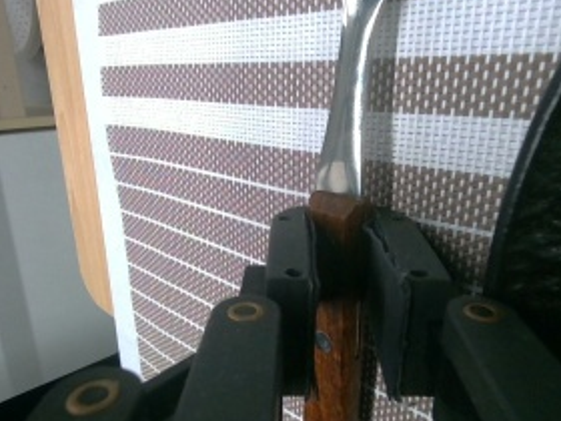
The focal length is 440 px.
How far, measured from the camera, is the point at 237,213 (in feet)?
0.46

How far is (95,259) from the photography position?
0.29 metres

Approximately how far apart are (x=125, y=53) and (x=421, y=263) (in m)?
0.14

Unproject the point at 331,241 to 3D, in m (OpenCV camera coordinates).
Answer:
(0.010, 0.006, 0.088)

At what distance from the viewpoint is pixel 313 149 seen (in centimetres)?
11.4

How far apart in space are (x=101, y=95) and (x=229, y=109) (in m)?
0.08

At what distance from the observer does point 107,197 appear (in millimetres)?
203

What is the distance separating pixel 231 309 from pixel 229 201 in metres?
0.08

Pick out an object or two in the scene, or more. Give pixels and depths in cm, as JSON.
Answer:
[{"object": "fork", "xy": [341, 271], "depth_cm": 8.7}, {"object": "coarse woven striped placemat", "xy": [211, 131], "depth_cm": 14.2}]

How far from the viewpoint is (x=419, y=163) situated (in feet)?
0.31

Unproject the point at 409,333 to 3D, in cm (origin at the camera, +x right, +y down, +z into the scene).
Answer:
(2.2, 2.1, 7.1)

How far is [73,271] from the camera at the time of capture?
120.5cm

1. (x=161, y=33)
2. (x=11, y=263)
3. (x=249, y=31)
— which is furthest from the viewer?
(x=11, y=263)

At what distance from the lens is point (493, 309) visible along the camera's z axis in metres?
0.06

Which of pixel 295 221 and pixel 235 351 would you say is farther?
pixel 295 221

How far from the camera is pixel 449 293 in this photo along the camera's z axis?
7.0 centimetres

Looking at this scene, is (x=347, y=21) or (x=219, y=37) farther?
(x=219, y=37)

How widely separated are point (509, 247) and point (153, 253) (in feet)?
0.50
